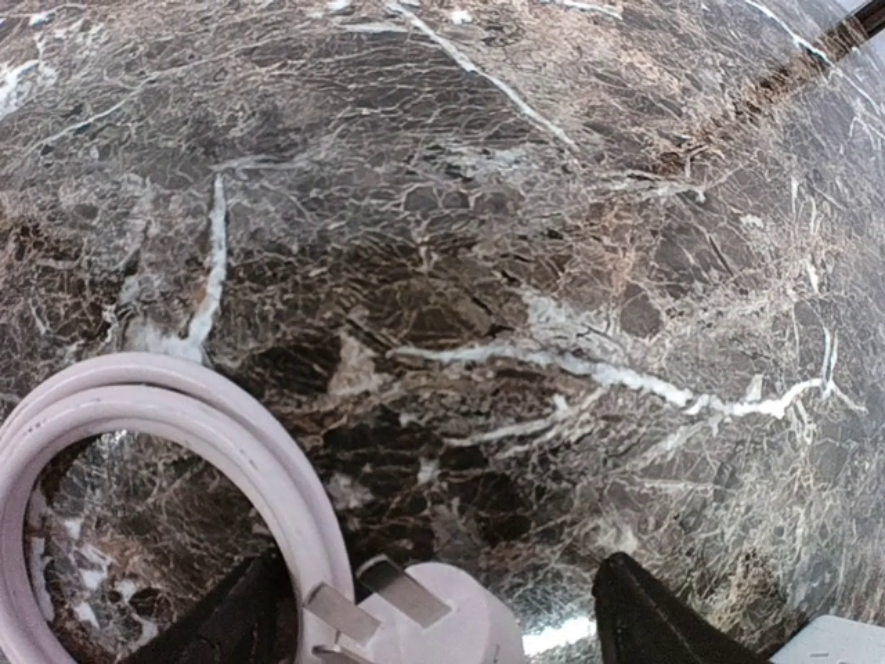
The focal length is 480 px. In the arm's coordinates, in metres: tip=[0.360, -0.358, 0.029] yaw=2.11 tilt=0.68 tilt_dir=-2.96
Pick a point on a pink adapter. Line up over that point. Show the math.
Pink adapter: at (429, 614)
Spot straight below the gripper: (442, 585)
Gap right in the image ~ -0.007 m
Gap up in the image ~ 0.000 m
Image right, in the arm's axes = (cos(yaw), sin(yaw)) = (cos(2.11), sin(2.11)) = (-0.513, 0.858)
Image up, in the arm's axes = (-sin(yaw), cos(yaw)) = (-0.858, -0.513)
Move = gap right * image right + gap up * image up = -0.007 * (-0.513, 0.858) + 0.000 * (-0.858, -0.513) = (0.004, -0.006) m
New position = tip + move = (0.360, -0.358) + (0.004, -0.006) = (0.364, -0.364) m
Length of the move = sqrt(0.004**2 + (-0.006)**2) = 0.007 m
Lined up to begin with (within 0.02 m)? 0.007 < 0.02, so yes
